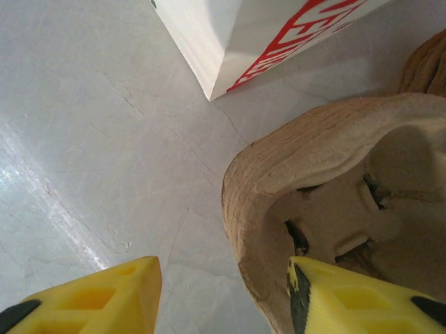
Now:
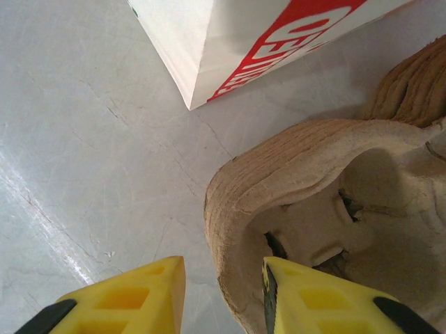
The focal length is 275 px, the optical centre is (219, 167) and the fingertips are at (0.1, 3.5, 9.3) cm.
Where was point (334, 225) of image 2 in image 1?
[359, 213]
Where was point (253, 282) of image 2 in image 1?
[275, 269]
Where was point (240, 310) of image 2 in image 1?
[262, 298]
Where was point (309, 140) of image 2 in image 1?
[333, 118]
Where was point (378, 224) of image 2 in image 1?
[408, 211]
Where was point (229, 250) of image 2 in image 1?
[249, 235]
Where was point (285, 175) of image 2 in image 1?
[309, 154]
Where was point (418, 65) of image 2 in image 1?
out of view
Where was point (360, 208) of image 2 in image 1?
[387, 194]
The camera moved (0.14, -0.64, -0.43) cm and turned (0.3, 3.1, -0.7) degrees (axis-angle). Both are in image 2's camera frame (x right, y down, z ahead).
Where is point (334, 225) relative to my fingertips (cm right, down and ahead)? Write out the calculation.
Match in image 1: (359, 213)
Lens distortion: small
Corrected for the turn = (359, 213) rotated by (-0.3, -3.1, 0.7) degrees = (340, 215)
Disparity in y = 215 - 225 = -10 px
Pixels from centre = 215 - 167 = 48 px
Depth = (focal length * move down - pixels from centre * move ahead) / disparity = (275 * (-0.64) - 48 * (-0.43)) / (-10) = (-176 - (-20.64)) / (-10) = -155.36 / (-10) = 15.5 cm
Right of the camera = (x - centre x) * depth / focal length = (334 - 219) * 15.5 / 275 = 6.5 cm
Down from the camera = (y - centre y) * depth / focal length = (225 - 167) * 15.5 / 275 = 3.3 cm
From the fingertips = (right, down, depth) - fingertips = (6.5, 3.3, 15.5) - (0.1, 3.5, 9.3) = (6.4, -0.2, 6.2) cm
Is that point where the fingertips would close? no
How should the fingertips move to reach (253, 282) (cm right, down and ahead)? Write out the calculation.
Match in image 1: (275, 269)
Lens distortion: small
Corrected for the turn = (275, 269) rotated by (-0.3, -3.1, 0.7) degrees = (259, 270)
Disparity in y = 270 - 282 = -12 px
Pixels from centre = 270 - 167 = 103 px
Depth = (focal length * move down - pixels from centre * move ahead) / disparity = (275 * (-0.64) - 103 * (-0.43)) / (-12) = (-176 - (-44.29)) / (-12) = -131.71 / (-12) = 11.0 cm
Right of the camera = (x - centre x) * depth / focal length = (253 - 219) * 11.0 / 275 = 1.4 cm
Down from the camera = (y - centre y) * depth / focal length = (282 - 167) * 11.0 / 275 = 4.6 cm
From the fingertips = (right, down, depth) - fingertips = (1.4, 4.6, 11.0) - (0.1, 3.5, 9.3) = (1.3, 1.1, 1.7) cm
Is that point where the fingertips would close? maybe
